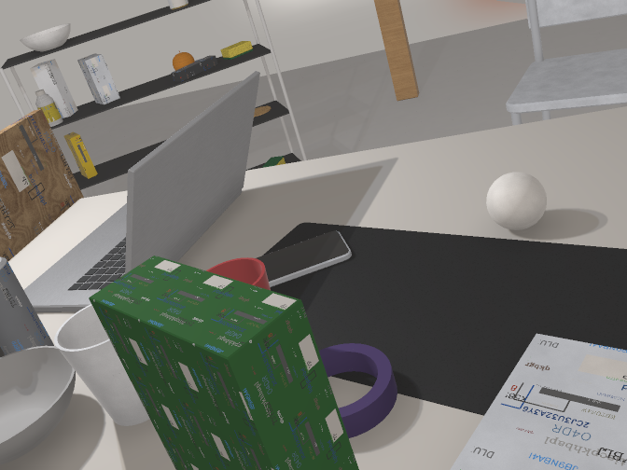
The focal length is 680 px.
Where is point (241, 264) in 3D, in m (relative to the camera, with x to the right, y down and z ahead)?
(-0.071, 0.029, 0.667)

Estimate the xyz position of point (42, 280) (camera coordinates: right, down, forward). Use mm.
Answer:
(-403, 67, 1016)

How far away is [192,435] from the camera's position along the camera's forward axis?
0.471m

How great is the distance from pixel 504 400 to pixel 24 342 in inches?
21.96

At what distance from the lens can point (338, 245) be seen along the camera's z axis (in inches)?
33.93

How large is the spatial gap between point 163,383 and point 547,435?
281 millimetres

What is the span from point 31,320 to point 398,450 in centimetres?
48.6

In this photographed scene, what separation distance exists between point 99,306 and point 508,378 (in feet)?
1.087

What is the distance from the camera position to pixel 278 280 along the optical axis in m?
0.830

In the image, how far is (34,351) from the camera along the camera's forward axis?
2.486 feet

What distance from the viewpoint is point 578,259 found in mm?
707

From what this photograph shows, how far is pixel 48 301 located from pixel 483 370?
620 mm

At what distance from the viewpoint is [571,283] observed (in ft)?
2.215

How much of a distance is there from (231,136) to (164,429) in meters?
0.567

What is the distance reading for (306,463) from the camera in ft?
1.373

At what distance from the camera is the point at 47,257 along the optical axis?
1122mm

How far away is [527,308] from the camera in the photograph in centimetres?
66.1

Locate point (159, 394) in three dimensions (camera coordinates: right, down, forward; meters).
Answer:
(-0.108, 0.112, 0.477)
